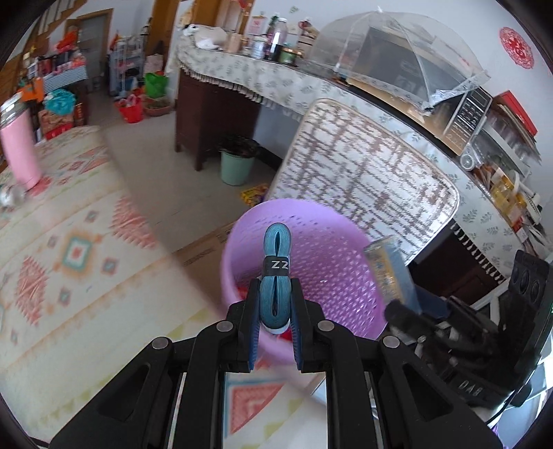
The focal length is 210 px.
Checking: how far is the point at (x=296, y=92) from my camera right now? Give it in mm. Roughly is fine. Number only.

708

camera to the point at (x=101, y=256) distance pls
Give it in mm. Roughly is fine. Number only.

177

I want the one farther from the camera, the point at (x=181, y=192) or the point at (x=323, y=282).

point at (x=181, y=192)

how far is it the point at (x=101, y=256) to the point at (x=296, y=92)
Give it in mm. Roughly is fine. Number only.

829

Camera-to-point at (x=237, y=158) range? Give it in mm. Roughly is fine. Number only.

1266

